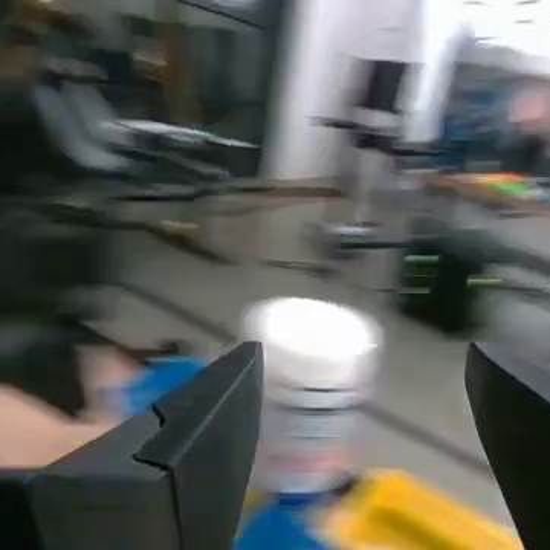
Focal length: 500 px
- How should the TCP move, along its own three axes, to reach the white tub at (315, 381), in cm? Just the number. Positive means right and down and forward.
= -1.9, 16.3, 24.4
